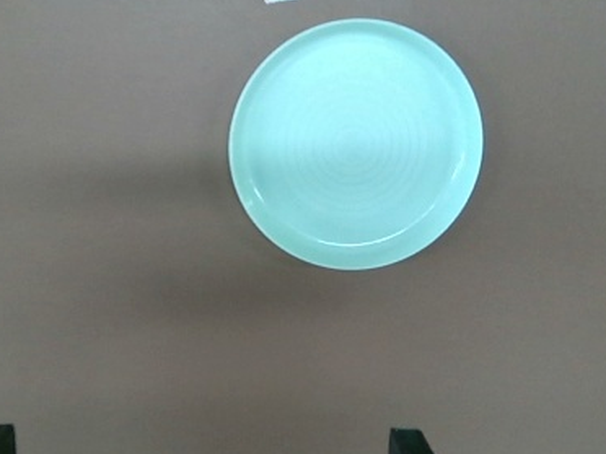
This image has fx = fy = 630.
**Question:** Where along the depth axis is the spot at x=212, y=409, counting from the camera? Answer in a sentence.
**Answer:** The spot at x=212, y=409 appears at a camera distance of 53.3cm.

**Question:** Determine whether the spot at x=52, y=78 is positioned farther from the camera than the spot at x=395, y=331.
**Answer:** no

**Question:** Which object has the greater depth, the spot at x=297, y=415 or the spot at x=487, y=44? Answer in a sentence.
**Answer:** Of the two, the spot at x=297, y=415 and the spot at x=487, y=44, the farther is the spot at x=297, y=415.

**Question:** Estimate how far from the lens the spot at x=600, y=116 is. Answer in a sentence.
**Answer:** The estimated depth of the spot at x=600, y=116 from the camera is 48.7cm.

